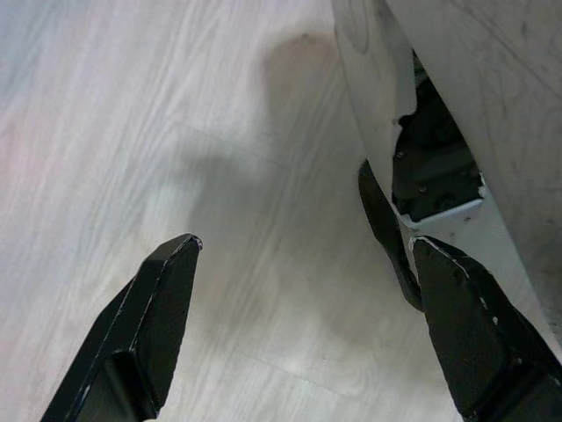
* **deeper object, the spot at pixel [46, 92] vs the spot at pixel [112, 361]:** the spot at pixel [46, 92]
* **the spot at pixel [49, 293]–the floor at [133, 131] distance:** 23.8 cm
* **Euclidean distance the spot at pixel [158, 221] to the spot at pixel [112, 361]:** 40.8 cm
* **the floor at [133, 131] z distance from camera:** 45.1 cm
